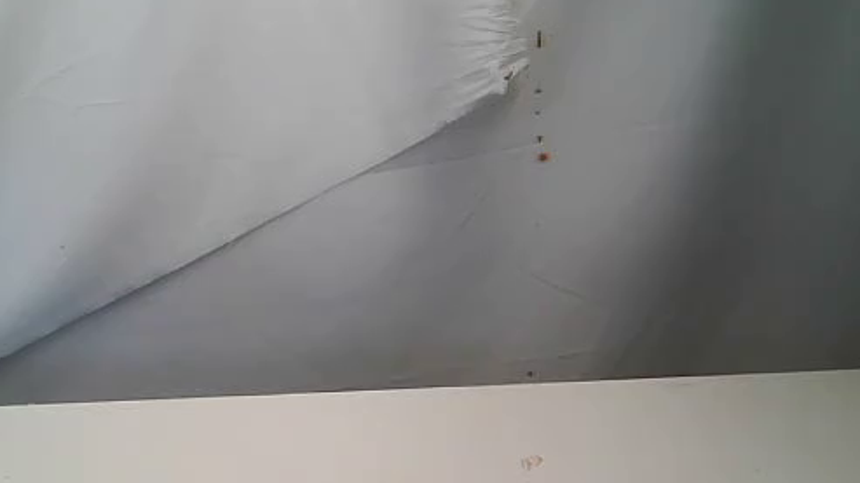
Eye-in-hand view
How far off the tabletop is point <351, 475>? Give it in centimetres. 0.0 cm
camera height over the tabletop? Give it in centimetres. 30.8 cm
